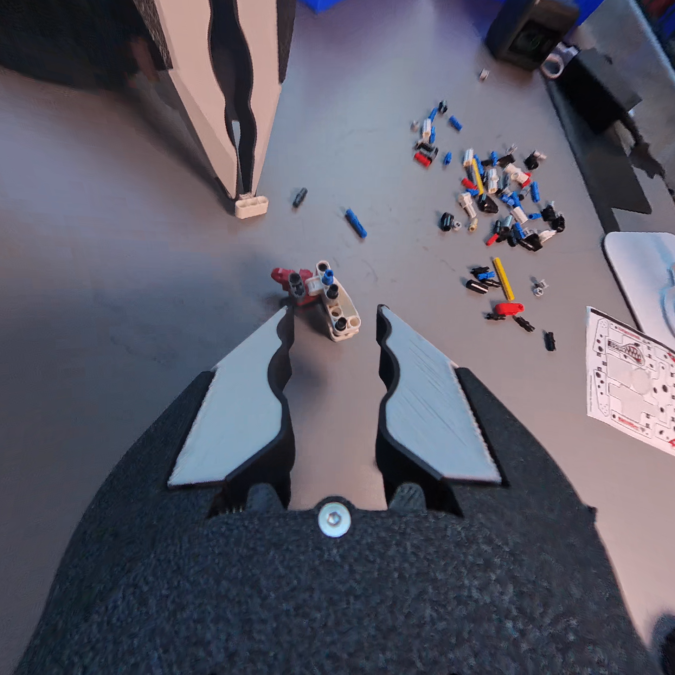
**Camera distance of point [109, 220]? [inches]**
6.4 in.

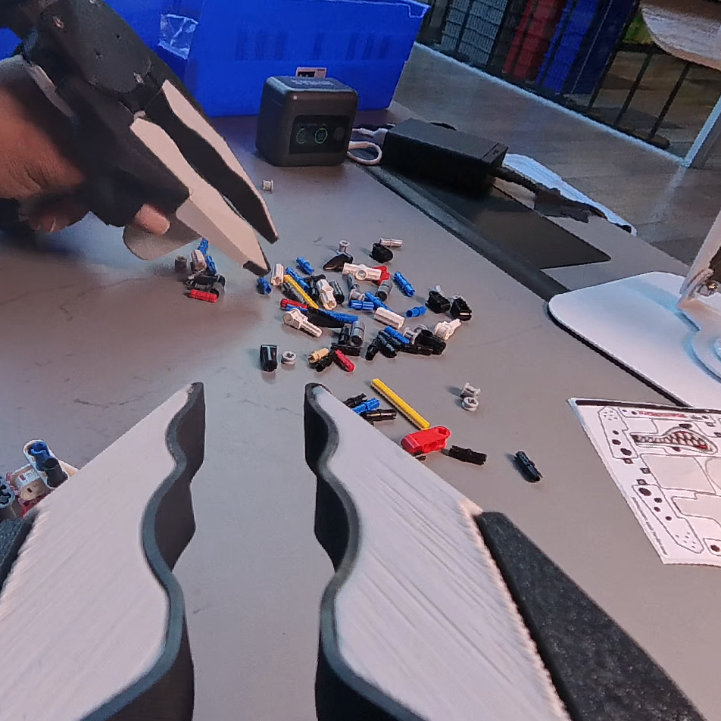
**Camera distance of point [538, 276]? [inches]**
18.9 in.

